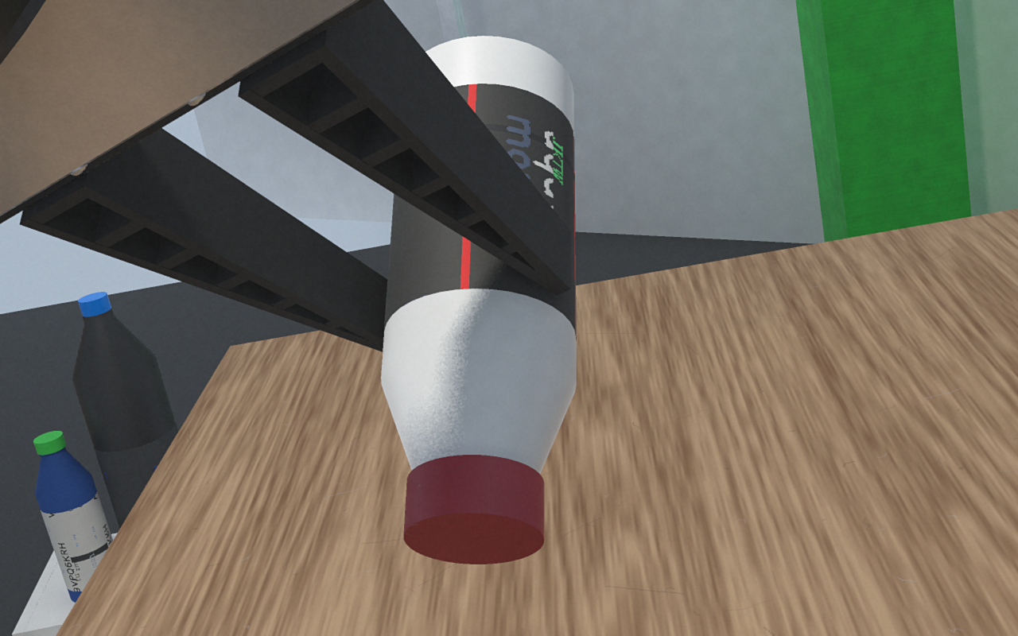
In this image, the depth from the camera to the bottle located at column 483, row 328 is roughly twenty-nine centimetres.
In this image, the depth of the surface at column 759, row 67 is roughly three hundred sixty-three centimetres.
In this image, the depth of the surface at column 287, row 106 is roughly twenty-five centimetres.
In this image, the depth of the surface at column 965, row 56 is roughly three hundred twenty-five centimetres.
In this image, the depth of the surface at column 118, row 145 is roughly twenty-six centimetres.
